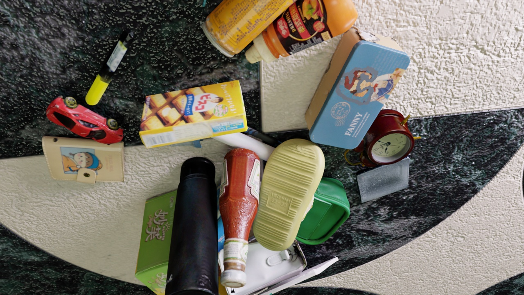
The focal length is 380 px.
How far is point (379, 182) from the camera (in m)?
0.683
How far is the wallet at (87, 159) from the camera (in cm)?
59.5
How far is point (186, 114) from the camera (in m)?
0.503
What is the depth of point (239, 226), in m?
0.519
